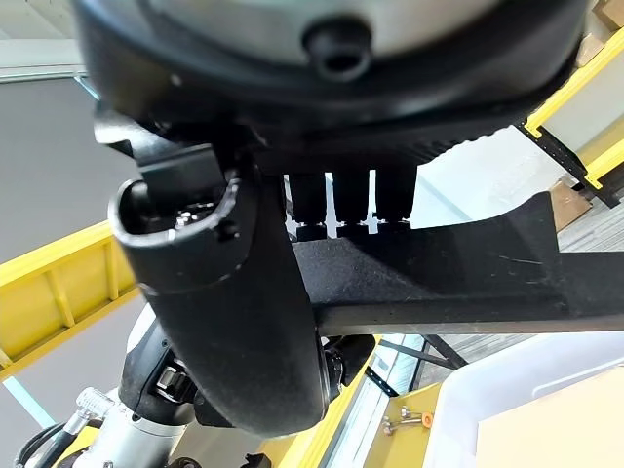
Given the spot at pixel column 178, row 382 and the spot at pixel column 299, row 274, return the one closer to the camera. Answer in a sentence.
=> Of the spot at pixel column 178, row 382 and the spot at pixel column 299, row 274, the shallower in depth is the spot at pixel column 299, row 274.
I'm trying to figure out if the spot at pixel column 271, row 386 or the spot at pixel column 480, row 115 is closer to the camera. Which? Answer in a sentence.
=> Of the spot at pixel column 480, row 115 and the spot at pixel column 271, row 386, the one nearer the lens is the spot at pixel column 480, row 115.
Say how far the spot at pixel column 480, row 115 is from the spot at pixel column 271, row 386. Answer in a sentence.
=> In the real scene, the spot at pixel column 480, row 115 and the spot at pixel column 271, row 386 are separated by 7.7cm, point to point.
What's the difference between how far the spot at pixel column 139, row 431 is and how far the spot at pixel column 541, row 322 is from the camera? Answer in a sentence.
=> Taking the spot at pixel column 541, row 322 as the reference, the spot at pixel column 139, row 431 is farther away by 9.9cm.
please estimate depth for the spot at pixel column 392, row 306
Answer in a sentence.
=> The depth of the spot at pixel column 392, row 306 is 9.0cm.
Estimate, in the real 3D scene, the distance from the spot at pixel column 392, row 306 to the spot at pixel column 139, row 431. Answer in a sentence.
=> The vector from the spot at pixel column 392, row 306 to the spot at pixel column 139, row 431 has a length of 18.9cm.
